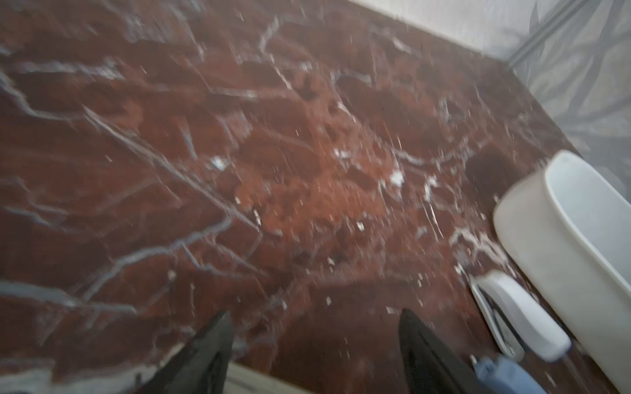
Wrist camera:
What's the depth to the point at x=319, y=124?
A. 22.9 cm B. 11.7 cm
A
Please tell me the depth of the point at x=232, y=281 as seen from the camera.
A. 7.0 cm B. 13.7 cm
B
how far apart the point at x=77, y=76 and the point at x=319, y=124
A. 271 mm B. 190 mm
B
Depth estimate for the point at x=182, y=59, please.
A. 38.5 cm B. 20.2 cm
B
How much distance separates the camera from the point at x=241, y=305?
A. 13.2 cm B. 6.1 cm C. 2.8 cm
A
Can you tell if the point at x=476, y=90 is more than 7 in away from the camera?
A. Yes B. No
A
